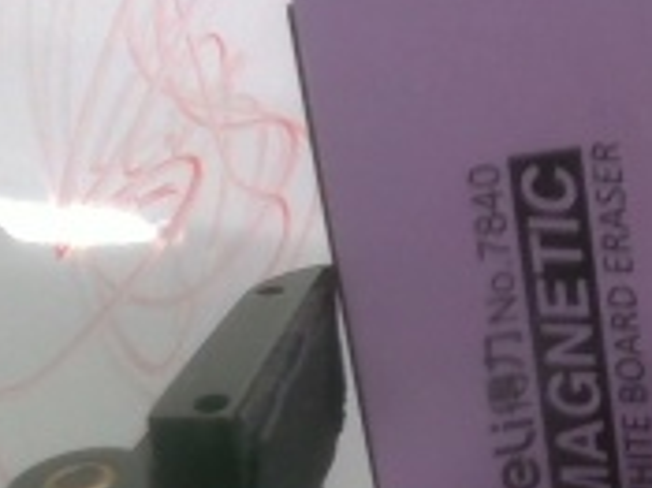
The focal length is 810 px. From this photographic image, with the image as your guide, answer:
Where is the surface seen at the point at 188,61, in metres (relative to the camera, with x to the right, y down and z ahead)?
(-0.030, -0.041, 0.195)

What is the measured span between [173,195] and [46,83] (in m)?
0.032

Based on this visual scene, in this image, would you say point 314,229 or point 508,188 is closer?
point 508,188

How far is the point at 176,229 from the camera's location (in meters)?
0.183

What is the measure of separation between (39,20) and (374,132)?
10.9cm

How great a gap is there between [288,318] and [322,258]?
12.1 cm

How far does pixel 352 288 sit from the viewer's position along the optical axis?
0.091 m

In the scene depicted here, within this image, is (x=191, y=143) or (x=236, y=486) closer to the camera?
(x=236, y=486)

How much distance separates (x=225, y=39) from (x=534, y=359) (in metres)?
0.139

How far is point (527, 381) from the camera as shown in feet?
0.287

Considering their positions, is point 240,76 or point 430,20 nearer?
point 430,20

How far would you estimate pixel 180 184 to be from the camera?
187mm

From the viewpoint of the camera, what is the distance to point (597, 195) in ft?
0.282

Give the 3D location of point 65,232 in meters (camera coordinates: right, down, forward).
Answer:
(-0.049, -0.002, 0.168)

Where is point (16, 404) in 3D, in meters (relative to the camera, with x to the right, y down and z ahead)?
(-0.054, 0.029, 0.156)

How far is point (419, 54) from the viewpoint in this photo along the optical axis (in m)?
0.089

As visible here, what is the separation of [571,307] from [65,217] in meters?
0.113

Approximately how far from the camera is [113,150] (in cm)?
17.9

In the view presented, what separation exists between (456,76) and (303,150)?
0.125 metres

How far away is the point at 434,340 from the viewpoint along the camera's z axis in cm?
8.9

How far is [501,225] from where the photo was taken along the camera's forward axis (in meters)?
0.088
